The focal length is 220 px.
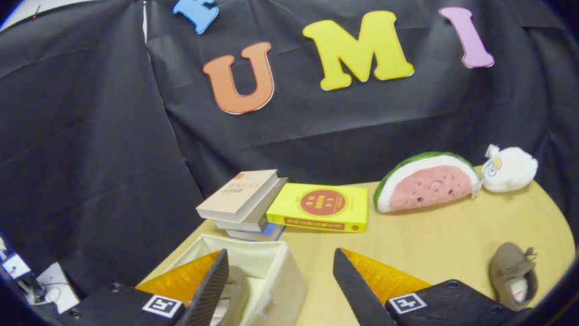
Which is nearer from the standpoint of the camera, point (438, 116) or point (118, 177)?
point (438, 116)

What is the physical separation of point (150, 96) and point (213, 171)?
56.4 cm

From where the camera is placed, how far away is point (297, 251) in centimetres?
49.4

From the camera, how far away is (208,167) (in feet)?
3.561

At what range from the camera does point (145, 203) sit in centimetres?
87.8

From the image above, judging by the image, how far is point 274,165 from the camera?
0.962m

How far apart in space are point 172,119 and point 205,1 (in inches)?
28.87

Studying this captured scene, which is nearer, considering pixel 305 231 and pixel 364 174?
pixel 305 231

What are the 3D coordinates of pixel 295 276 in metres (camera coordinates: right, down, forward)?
(0.012, 0.222, 0.322)

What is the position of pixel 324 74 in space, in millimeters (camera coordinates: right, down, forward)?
(131, -375, 747)

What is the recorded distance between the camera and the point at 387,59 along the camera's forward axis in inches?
25.53

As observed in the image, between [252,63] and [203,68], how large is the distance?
255 mm

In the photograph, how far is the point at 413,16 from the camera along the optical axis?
1.717ft

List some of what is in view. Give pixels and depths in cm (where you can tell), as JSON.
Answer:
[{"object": "cream storage box", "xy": [280, 295]}, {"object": "yellow book", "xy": [320, 207], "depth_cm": 57.6}, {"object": "watermelon plush", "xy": [425, 179], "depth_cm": 47.3}, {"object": "white plush toy", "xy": [511, 168]}]

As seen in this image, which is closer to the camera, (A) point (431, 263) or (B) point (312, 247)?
(A) point (431, 263)

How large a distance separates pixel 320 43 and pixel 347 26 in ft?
0.435

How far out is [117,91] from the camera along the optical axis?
733 millimetres

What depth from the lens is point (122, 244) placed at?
0.743m
